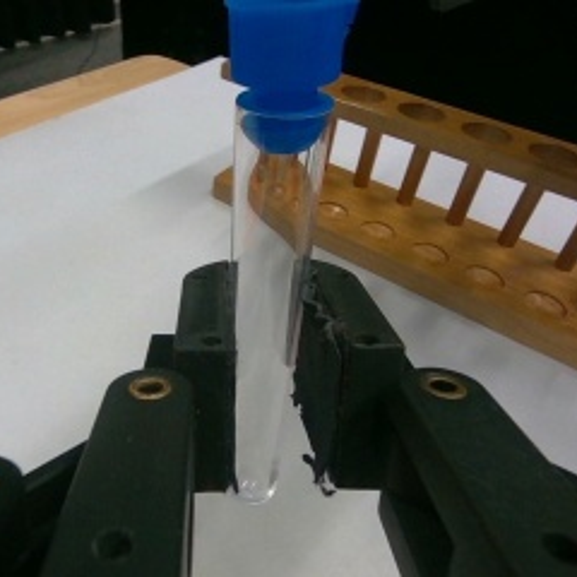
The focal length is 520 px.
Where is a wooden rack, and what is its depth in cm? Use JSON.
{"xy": [522, 287], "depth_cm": 26.6}
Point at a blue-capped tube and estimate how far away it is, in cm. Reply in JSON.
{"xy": [289, 32], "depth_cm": 5.5}
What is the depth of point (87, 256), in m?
0.285
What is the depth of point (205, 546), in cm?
17.7
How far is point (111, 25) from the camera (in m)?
2.361
